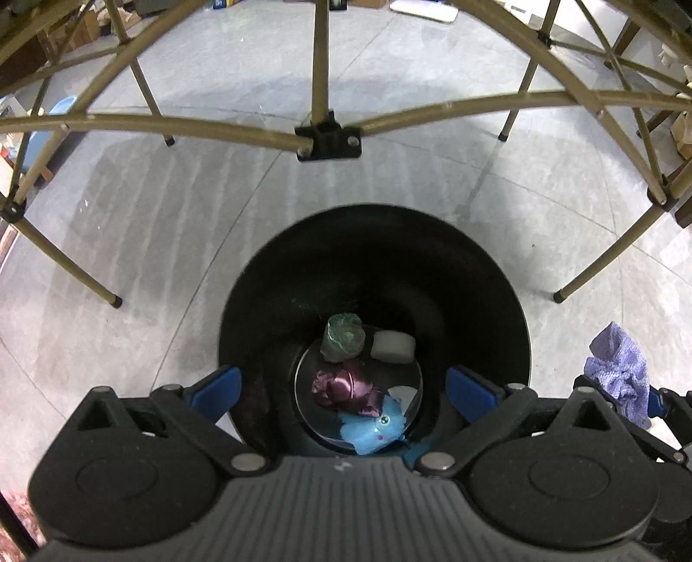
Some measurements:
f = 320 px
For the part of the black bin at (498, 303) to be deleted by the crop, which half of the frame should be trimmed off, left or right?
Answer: Right.
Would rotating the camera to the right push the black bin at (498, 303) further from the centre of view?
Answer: No.
